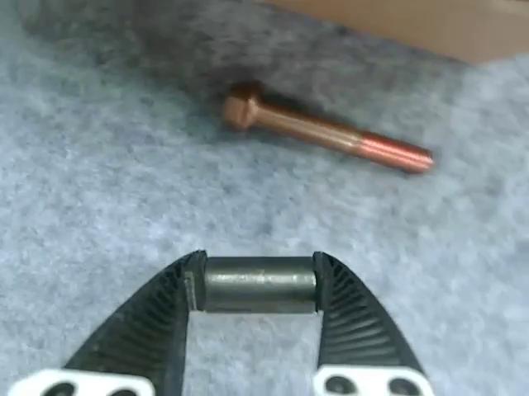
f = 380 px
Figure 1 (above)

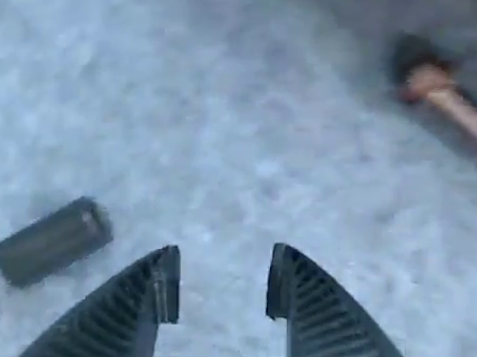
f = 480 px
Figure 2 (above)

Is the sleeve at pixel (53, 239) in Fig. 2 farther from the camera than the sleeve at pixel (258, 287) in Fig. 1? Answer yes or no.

Yes.

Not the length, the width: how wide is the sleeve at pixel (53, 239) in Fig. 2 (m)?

0.017

